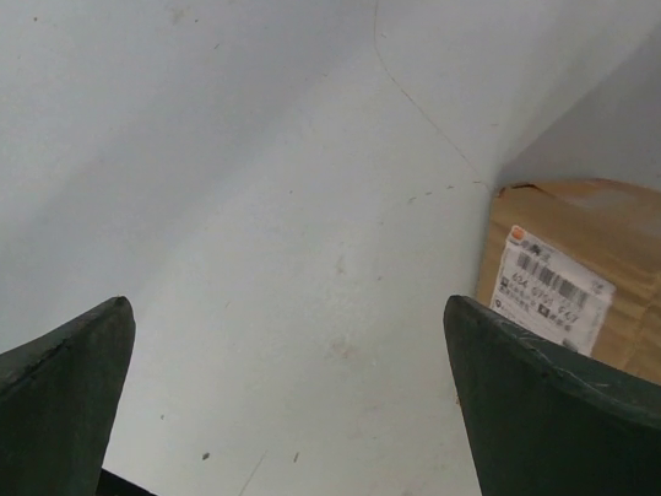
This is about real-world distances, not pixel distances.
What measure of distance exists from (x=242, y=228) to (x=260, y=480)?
204 millimetres

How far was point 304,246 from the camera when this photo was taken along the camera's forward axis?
32.3 centimetres

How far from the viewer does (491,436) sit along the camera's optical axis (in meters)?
0.116

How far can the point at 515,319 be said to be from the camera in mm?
322

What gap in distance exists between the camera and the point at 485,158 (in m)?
0.343

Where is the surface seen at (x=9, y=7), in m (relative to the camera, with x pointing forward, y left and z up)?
(0.222, 0.143, 0.107)

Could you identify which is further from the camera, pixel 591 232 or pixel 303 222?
pixel 303 222

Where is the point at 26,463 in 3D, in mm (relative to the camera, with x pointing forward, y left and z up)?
(86, 52, -37)

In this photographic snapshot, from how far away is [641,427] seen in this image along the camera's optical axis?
6.7cm

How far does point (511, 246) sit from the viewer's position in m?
0.325

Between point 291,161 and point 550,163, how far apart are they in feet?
0.595

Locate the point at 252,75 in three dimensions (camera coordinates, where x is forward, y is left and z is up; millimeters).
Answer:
(271, 41, 90)

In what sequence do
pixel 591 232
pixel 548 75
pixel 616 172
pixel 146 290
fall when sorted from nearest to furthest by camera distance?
pixel 591 232 < pixel 146 290 < pixel 548 75 < pixel 616 172

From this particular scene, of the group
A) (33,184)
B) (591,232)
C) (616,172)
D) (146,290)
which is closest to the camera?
(33,184)

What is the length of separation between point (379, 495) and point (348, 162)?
29.1cm

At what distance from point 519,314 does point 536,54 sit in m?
0.157

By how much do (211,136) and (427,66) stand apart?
0.129 meters

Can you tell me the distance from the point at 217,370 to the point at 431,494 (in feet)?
0.807

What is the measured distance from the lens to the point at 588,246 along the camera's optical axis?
0.899 ft

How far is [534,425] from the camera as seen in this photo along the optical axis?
0.096 meters

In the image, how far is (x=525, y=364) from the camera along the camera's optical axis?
9.9cm

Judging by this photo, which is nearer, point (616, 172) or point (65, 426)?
point (65, 426)

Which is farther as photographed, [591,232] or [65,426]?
[591,232]
